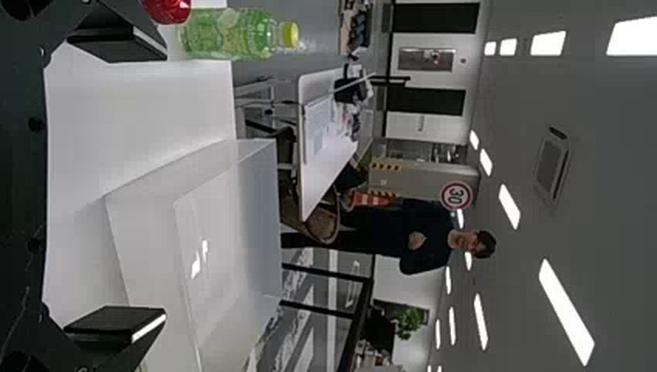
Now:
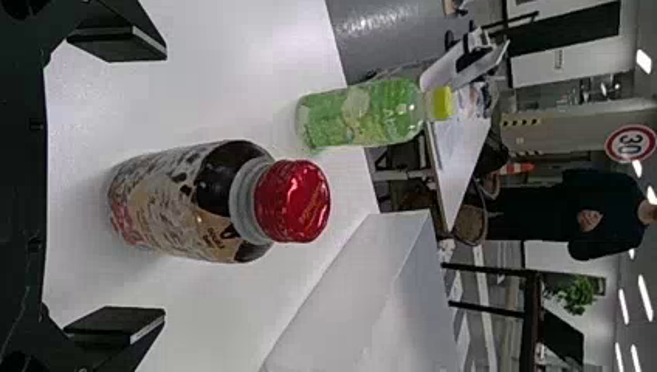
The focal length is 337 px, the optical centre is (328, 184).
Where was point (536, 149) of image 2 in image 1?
[394, 192]
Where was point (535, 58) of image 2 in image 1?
[405, 117]
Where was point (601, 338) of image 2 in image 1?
[419, 362]
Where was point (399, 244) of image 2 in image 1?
[244, 151]
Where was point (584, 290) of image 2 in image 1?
[412, 318]
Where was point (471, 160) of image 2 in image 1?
[334, 170]
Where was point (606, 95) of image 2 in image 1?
[450, 161]
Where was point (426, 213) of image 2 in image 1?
[269, 142]
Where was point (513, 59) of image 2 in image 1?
[390, 114]
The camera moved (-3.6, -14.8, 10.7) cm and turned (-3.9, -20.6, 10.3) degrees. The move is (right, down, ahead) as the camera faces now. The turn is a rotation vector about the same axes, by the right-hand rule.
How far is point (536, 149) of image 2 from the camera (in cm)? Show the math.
Match in image 1: (394, 192)
Lens distortion: small
With the camera's turn undone = (394, 192) rotated by (3.9, 20.6, -10.3) degrees = (534, 142)
Disparity in y = 142 - 149 = -7 px, too small to triangulate
Depth: about 698.3 cm
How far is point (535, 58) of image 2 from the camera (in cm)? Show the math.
Match in image 1: (405, 117)
Lens distortion: small
With the camera's turn undone = (405, 117) rotated by (3.9, 20.6, -10.3) degrees = (534, 52)
Disparity in y = 52 - 58 = -6 px, too small to triangulate
Depth: about 803.6 cm
